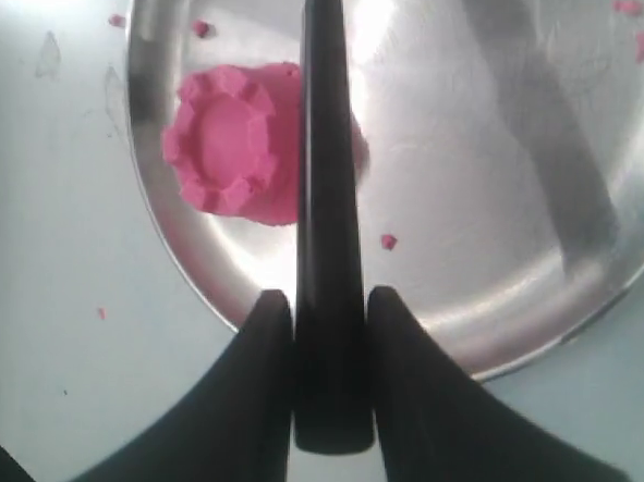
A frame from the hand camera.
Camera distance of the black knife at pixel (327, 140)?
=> 13 cm
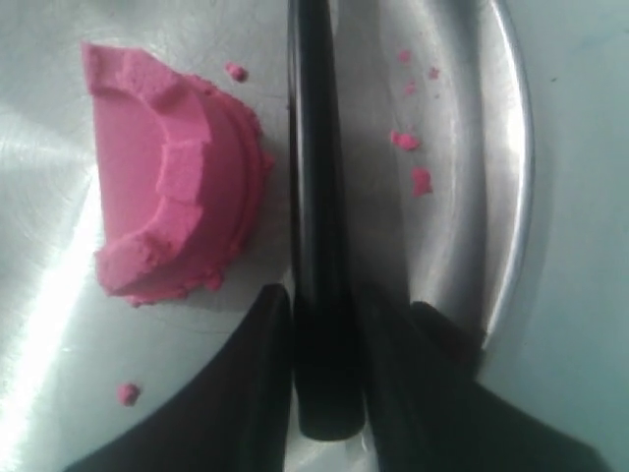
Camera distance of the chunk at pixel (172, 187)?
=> 12 cm
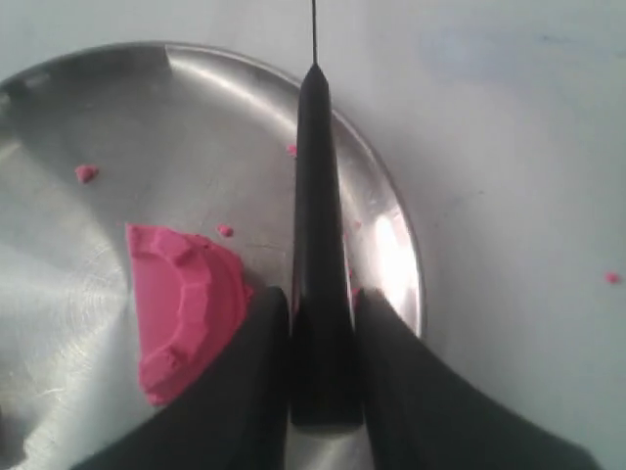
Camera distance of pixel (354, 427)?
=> 6 cm
